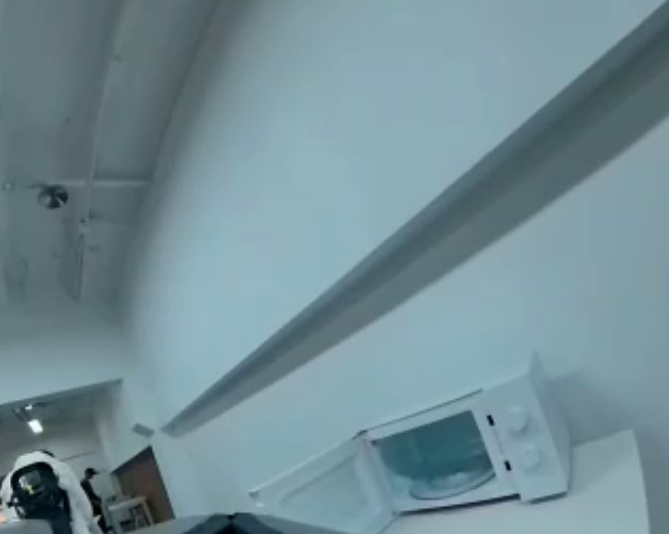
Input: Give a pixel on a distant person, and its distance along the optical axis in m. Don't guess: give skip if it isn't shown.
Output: (32,492), 0.90 meters
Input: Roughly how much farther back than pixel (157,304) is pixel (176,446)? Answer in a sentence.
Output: It's 0.41 meters deeper.
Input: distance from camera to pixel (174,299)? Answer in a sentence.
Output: I'd estimate 2.02 meters.
